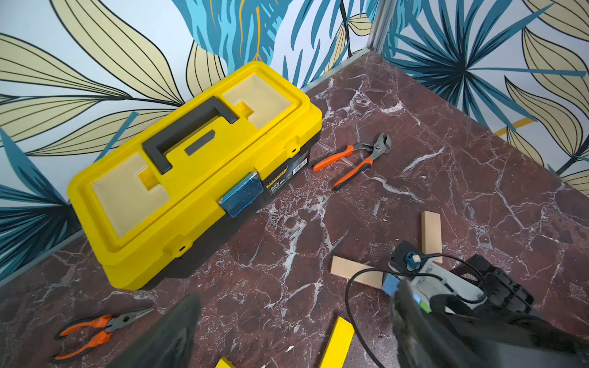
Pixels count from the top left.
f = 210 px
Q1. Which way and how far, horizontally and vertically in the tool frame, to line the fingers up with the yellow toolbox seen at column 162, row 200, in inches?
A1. Move the gripper 6.5 inches to the left and 1.8 inches down.

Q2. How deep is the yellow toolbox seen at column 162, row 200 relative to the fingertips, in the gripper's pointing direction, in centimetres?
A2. That'd be 15.9 centimetres.

